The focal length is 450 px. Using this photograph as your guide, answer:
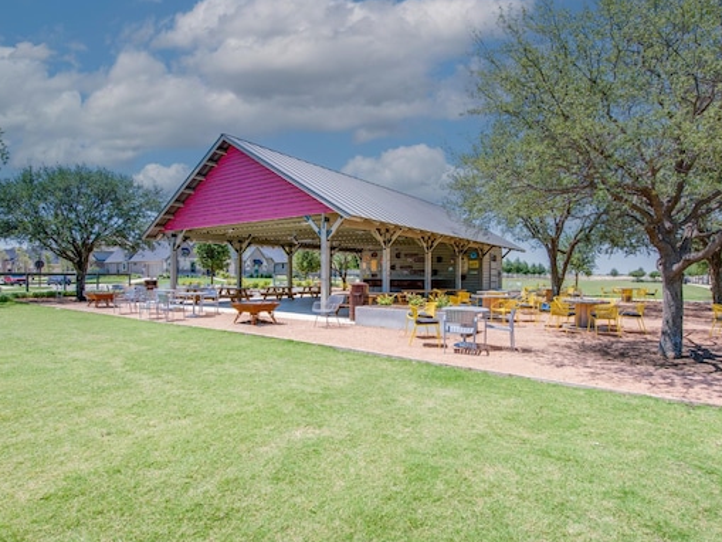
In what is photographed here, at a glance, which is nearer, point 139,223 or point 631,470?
point 631,470

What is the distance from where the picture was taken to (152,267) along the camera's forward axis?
77.9 meters

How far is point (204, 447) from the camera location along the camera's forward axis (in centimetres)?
422

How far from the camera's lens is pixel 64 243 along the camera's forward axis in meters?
25.5

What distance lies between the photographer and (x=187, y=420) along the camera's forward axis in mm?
4954

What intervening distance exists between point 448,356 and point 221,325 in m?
7.70

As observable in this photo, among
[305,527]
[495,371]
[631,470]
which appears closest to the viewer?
[305,527]

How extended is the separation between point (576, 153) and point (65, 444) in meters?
8.81

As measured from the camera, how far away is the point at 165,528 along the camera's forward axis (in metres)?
2.93

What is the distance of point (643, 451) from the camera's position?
4.23 metres

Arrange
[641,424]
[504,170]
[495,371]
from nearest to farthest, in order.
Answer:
[641,424], [495,371], [504,170]

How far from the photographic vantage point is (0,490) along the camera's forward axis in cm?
341

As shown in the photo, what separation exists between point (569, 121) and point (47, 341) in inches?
470

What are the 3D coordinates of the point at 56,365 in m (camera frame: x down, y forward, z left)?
(1.63, 7.73, 5.25)

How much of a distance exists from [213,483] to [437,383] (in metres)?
3.93

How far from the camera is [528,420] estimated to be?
16.6 feet

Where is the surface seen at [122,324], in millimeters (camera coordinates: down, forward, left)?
(1635, 13747, 7289)

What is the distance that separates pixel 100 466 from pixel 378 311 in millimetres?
10004

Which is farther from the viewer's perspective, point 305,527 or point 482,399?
point 482,399

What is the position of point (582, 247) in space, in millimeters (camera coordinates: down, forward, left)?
(-1449, 28052, -13850)

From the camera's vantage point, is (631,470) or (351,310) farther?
(351,310)

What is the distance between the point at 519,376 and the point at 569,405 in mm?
1437

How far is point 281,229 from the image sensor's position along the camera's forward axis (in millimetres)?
21237
